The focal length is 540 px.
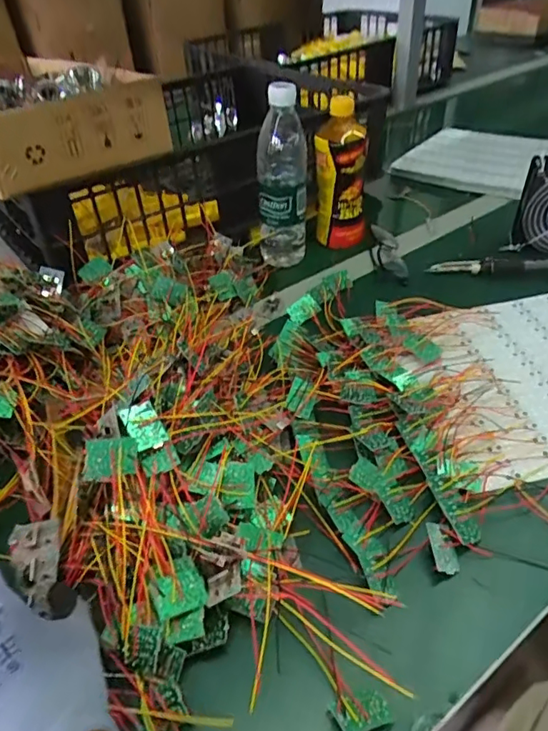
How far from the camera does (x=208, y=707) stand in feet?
1.157

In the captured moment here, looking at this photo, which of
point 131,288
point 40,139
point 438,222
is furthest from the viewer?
point 438,222

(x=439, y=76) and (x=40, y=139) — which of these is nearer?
(x=40, y=139)

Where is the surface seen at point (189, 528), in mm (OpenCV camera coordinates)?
(-61, 117, 386)

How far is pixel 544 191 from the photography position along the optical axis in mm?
692

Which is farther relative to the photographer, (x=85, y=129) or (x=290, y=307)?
(x=290, y=307)

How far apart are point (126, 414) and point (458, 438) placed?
1.010 ft

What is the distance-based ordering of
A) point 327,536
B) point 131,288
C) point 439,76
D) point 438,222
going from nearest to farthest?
point 327,536, point 131,288, point 438,222, point 439,76

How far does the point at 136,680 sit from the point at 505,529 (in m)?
0.293

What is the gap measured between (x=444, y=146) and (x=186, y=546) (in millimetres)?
937

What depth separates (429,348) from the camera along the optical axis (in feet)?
1.904

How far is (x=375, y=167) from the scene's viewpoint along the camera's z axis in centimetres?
94.1

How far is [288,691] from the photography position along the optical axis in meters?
0.353

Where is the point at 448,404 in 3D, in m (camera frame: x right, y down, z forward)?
(0.168, 0.038, 0.517)

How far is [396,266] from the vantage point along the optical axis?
28.08 inches

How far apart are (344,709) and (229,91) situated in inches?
45.36

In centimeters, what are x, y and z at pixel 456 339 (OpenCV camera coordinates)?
(20.7, -3.0, 60.6)

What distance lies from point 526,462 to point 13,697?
42.1 centimetres

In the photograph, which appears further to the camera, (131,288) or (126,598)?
(131,288)

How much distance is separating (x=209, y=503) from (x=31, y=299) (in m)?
0.330

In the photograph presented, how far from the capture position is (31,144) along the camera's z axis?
21.20 inches

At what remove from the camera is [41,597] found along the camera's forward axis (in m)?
0.384

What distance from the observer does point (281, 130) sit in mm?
671
